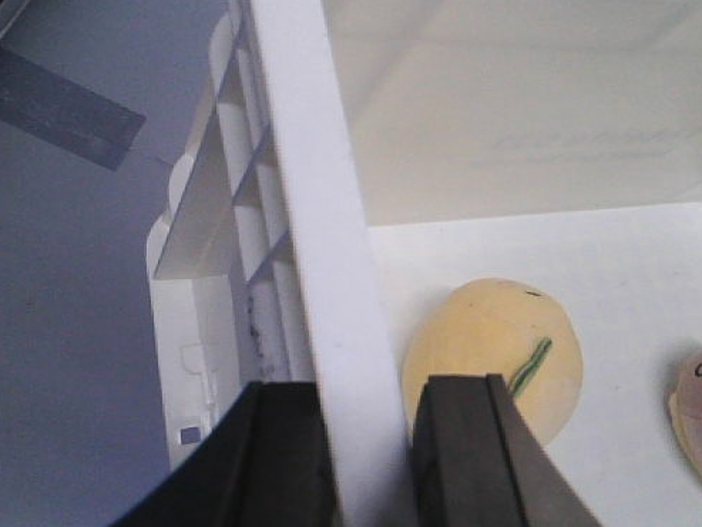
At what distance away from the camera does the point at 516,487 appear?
0.081 metres

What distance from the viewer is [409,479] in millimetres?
104

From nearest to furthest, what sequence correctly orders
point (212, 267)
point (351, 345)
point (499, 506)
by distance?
point (499, 506) < point (351, 345) < point (212, 267)

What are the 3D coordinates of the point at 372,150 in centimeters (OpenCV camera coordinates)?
(0.9, -4.9, 30.4)

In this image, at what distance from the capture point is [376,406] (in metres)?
0.108

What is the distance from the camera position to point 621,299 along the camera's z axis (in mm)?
421

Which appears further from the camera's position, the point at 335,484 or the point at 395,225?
the point at 395,225

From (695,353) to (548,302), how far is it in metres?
0.127

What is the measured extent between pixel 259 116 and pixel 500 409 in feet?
0.243

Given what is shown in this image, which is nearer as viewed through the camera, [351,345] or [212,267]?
[351,345]

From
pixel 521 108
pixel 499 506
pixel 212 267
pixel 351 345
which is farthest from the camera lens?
pixel 212 267

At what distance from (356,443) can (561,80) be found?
0.204 metres

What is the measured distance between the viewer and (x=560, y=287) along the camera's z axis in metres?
0.411

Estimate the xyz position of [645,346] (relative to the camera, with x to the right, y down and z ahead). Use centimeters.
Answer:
(17.5, 4.9, 41.3)

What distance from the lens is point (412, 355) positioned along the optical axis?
329 mm

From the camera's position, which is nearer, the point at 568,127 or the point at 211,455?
the point at 211,455

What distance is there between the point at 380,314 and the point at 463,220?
288 millimetres

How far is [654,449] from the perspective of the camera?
386 millimetres

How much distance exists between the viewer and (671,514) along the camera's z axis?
0.378 m

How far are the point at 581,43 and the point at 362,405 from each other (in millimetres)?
180

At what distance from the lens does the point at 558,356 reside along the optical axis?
0.307 meters

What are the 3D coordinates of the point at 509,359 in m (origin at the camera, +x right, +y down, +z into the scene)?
(0.067, 0.041, 0.296)

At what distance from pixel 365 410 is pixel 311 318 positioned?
0.058 feet
